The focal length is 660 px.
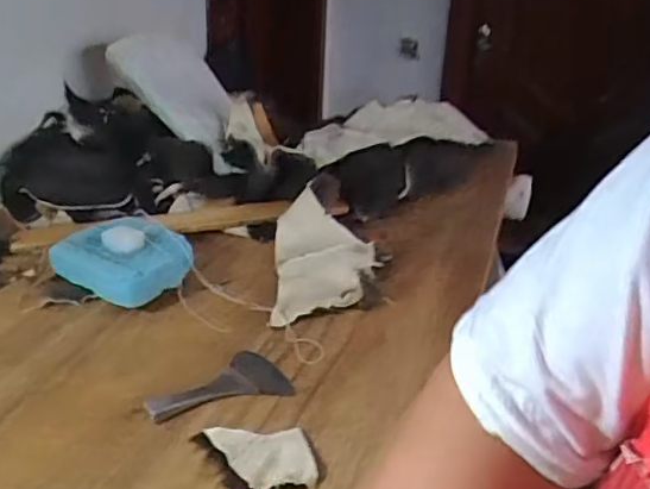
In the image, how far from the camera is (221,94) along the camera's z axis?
3.623ft

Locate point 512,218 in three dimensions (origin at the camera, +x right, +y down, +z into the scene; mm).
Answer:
(356, -51, 1286)

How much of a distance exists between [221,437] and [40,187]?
65.6 centimetres

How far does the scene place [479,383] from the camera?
0.951 ft

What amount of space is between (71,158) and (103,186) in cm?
6.8

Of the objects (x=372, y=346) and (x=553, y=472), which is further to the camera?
(x=372, y=346)

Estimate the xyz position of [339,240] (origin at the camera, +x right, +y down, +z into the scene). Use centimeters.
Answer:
(1.9, -0.5, 89.8)

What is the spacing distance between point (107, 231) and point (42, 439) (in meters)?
0.32

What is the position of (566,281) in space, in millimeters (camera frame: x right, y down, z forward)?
(94, 14, 266)

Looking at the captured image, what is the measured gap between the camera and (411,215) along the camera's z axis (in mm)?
1084

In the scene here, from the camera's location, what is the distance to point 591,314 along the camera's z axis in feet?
0.83

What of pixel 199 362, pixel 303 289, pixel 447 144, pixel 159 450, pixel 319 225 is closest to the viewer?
pixel 159 450

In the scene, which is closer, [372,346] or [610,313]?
[610,313]

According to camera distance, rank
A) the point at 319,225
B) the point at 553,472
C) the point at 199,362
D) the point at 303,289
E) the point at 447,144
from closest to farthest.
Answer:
the point at 553,472, the point at 199,362, the point at 303,289, the point at 319,225, the point at 447,144

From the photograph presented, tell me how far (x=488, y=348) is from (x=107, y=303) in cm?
56.8

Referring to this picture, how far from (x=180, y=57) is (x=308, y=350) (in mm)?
640

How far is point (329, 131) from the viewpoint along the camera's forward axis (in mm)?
1127

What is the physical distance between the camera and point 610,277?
24.7cm

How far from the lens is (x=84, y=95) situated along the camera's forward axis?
3.822 feet

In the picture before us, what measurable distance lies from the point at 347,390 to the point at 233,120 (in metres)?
0.62

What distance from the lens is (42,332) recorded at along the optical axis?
0.72m

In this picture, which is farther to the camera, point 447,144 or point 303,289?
point 447,144

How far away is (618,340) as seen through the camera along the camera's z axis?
0.25 meters
